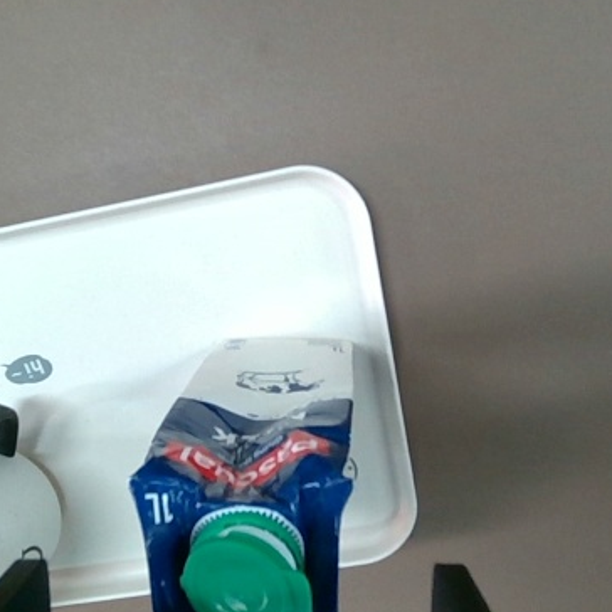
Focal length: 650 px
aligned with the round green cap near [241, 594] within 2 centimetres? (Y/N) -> Y
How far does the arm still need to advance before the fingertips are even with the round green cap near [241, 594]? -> 0.6 centimetres
